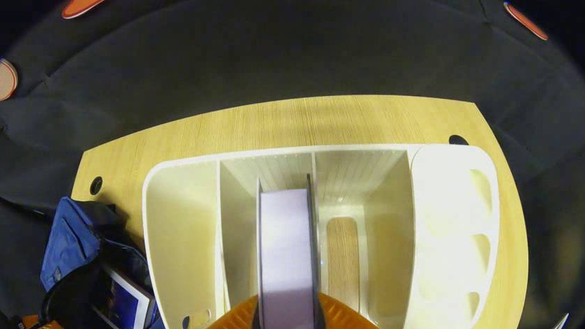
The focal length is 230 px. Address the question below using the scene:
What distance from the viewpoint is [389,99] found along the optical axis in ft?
1.44

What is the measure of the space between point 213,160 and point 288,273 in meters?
0.12

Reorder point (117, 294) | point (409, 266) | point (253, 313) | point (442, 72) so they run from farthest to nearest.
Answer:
point (442, 72) → point (117, 294) → point (409, 266) → point (253, 313)

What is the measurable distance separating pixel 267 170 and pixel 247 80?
242 mm

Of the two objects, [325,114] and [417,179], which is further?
[325,114]

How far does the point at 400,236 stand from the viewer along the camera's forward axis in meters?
0.19

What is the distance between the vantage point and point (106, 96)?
28.8cm

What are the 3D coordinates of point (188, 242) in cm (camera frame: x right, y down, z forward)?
(-13.9, 11.3, 25.7)

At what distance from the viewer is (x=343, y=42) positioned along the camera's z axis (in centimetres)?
27.9

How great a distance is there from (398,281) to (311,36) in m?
0.35

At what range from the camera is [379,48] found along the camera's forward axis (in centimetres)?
28.6

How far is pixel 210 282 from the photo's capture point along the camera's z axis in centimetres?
28.8

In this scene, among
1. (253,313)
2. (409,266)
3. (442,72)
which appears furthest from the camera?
(442,72)

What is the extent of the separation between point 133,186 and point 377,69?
0.55 m

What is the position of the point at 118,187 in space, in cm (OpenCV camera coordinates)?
(-39.7, 3.9, 39.8)

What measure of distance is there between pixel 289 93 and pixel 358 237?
318 mm

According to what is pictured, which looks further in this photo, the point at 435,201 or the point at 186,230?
the point at 186,230

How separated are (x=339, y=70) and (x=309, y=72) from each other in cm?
5.1

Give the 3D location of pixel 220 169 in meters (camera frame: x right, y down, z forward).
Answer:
(-0.062, 0.004, 0.186)

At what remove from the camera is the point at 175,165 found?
0.595 feet

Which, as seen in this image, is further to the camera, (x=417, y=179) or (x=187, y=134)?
(x=187, y=134)

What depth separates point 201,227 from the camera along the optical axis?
298 millimetres

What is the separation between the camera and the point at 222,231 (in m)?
0.18
